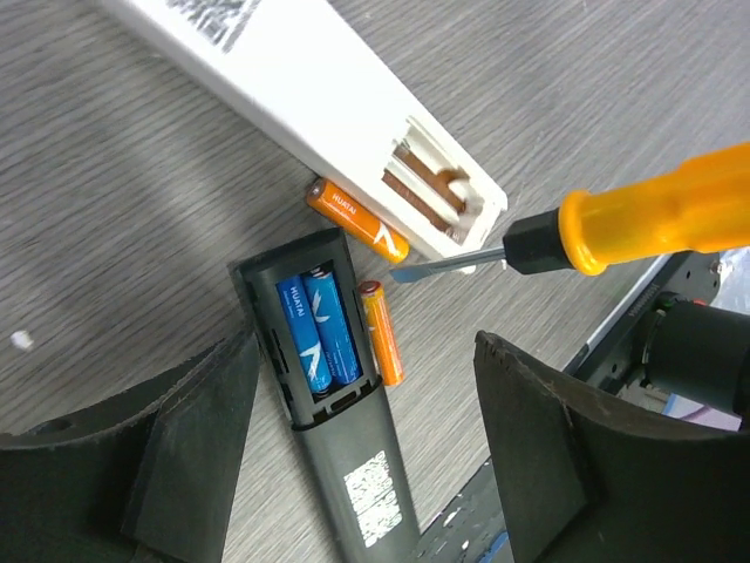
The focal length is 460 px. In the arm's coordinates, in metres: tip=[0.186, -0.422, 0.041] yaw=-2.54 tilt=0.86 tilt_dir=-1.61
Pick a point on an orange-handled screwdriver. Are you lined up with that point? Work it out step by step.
Orange-handled screwdriver: pixel (694, 208)
Where the gripper would land if lowered vertically: (347, 331)
Error right in the image ≈ 0.009 m
Error up in the image ≈ 0.046 m
Image right, in the arm's axes = (cos(yaw), sin(yaw)) = (cos(-2.54), sin(-2.54)) = (-0.824, -0.566)
Image up, in the arm's axes = (-sin(yaw), cos(yaw)) = (0.566, -0.824)
Move = error right × image right + error up × image up = 0.009 × (-0.824, -0.566) + 0.046 × (0.566, -0.824) = (0.019, -0.043) m
Target = tip + move = (0.186, -0.422) + (0.019, -0.043) = (0.205, -0.465) m
Distance to move = √(0.019² + (-0.043)²) = 0.047 m
Lined up (within 0.02 m)? 0.047 ≥ 0.02, so no
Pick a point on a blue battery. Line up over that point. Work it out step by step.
Blue battery: pixel (295, 305)
Where the gripper would land if lowered vertically: (347, 331)
Error right in the image ≈ -0.019 m
Error up in the image ≈ 0.012 m
Image right, in the arm's axes = (cos(yaw), sin(yaw)) = (cos(-2.54), sin(-2.54)) = (-0.824, -0.566)
Image up, in the arm's axes = (-sin(yaw), cos(yaw)) = (0.566, -0.824)
Move = error right × image right + error up × image up = -0.019 × (-0.824, -0.566) + 0.012 × (0.566, -0.824) = (0.022, 0.001) m
Target = tip + move = (0.186, -0.422) + (0.022, 0.001) = (0.208, -0.421) m
Distance to move = √(0.022² + 0.001²) = 0.022 m
Already lined up (within 0.02 m)? 0.022 ≥ 0.02, so no
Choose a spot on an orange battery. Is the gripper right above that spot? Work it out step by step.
Orange battery: pixel (329, 199)
Where the gripper would land if lowered vertically: (347, 331)
Error right in the image ≈ -0.005 m
Error up in the image ≈ 0.044 m
Image right, in the arm's axes = (cos(yaw), sin(yaw)) = (cos(-2.54), sin(-2.54)) = (-0.824, -0.566)
Image up, in the arm's axes = (-sin(yaw), cos(yaw)) = (0.566, -0.824)
Move = error right × image right + error up × image up = -0.005 × (-0.824, -0.566) + 0.044 × (0.566, -0.824) = (0.029, -0.033) m
Target = tip + move = (0.186, -0.422) + (0.029, -0.033) = (0.215, -0.455) m
Distance to move = √(0.029² + (-0.033)²) = 0.044 m
Lined up (within 0.02 m)? 0.044 ≥ 0.02, so no
